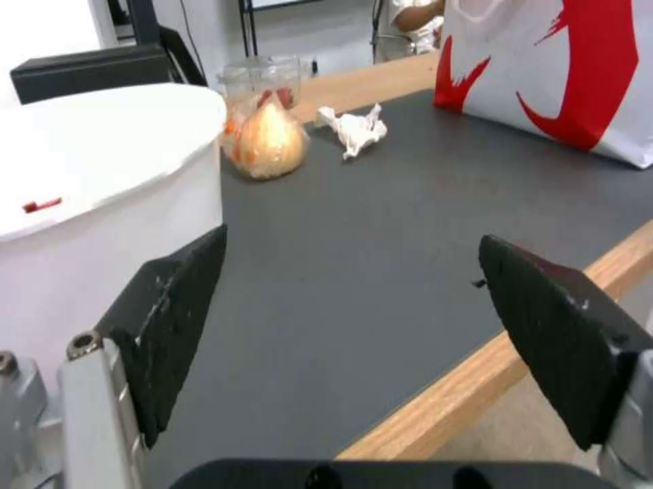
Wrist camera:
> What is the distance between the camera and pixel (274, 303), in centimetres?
24.1 centimetres
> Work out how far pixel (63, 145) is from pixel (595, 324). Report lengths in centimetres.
38.6 centimetres
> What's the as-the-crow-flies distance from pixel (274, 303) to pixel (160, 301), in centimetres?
15.6 centimetres
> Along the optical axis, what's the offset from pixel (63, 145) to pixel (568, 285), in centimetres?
-21.3 centimetres
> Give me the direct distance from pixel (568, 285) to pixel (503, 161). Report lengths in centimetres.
33.2 centimetres
